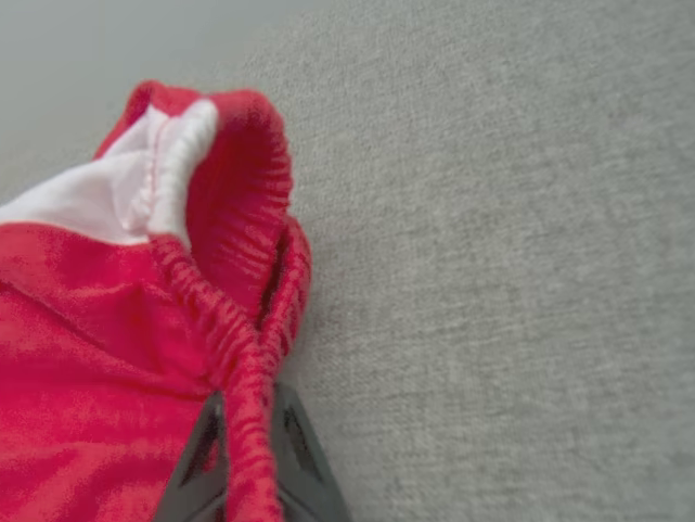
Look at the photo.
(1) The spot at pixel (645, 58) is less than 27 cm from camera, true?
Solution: yes
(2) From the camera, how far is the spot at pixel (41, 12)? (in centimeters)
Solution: 48.9 cm
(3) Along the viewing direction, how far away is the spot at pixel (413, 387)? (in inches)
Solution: 3.9 in
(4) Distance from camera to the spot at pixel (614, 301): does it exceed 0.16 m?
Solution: no
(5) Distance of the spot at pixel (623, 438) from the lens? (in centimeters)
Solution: 8.4 cm
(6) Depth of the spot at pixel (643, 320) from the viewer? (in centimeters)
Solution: 9.6 cm
